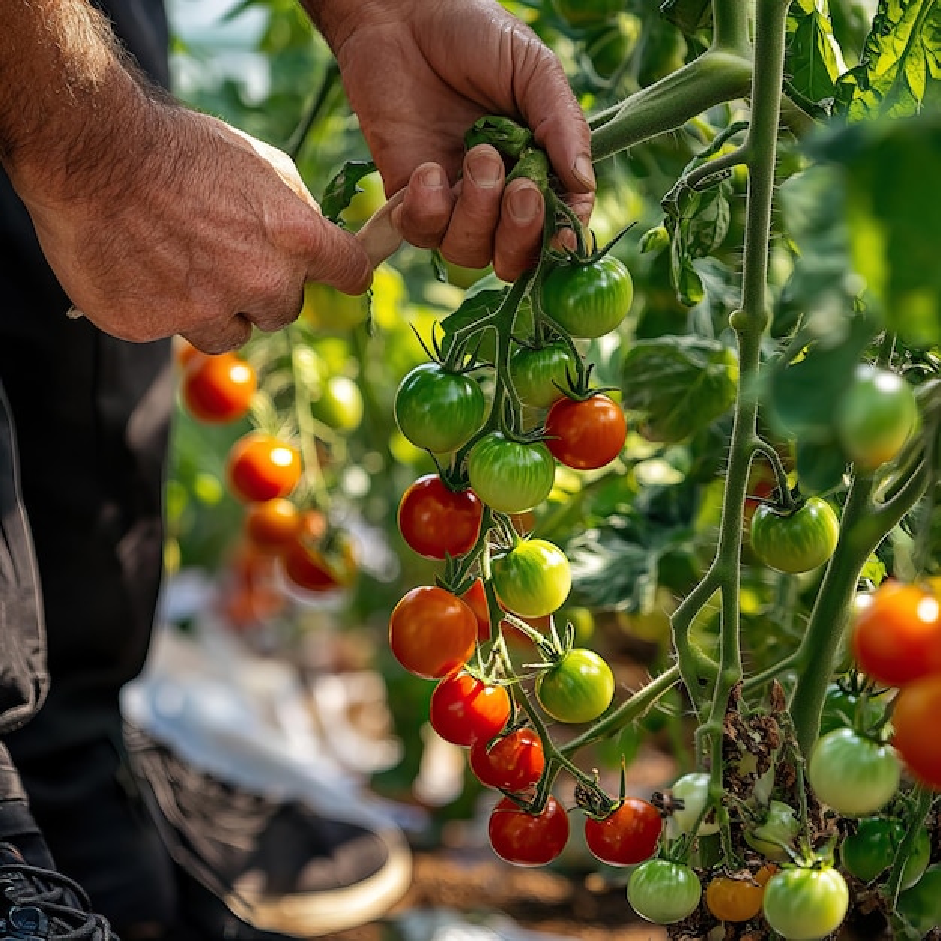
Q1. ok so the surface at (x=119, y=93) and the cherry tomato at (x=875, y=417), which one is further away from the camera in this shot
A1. The surface at (x=119, y=93).

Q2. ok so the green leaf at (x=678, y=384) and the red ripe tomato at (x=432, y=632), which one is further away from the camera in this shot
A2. The green leaf.

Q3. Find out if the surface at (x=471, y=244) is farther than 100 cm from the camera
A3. No.

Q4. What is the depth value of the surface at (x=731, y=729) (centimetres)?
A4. 60.8 cm.

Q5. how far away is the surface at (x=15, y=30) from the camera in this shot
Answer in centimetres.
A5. 66.7 cm.

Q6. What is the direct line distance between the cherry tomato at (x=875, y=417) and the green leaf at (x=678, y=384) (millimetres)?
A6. 284 mm.

